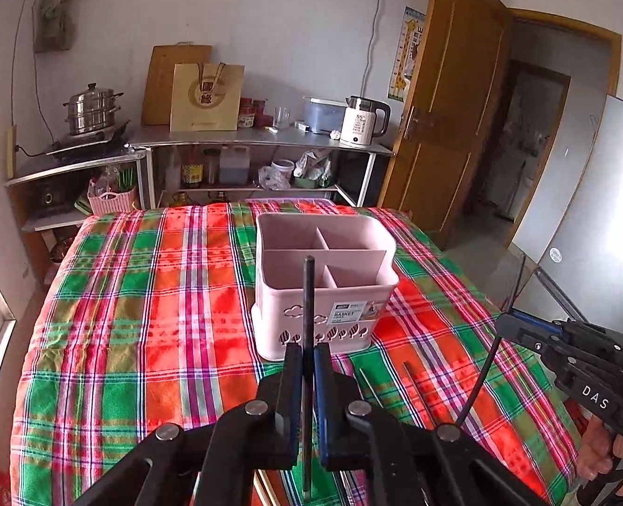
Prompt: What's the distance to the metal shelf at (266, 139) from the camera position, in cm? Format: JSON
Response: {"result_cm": 115.1}

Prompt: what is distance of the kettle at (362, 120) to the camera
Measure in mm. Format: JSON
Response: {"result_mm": 1184}

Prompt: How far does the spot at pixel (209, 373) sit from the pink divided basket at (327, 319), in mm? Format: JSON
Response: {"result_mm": 144}

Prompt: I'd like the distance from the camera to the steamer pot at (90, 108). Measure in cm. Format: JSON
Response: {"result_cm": 83.8}

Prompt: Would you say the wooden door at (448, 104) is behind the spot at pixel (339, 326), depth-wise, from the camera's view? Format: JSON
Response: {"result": true}

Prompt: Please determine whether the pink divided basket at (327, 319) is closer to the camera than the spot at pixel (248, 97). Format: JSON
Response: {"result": true}

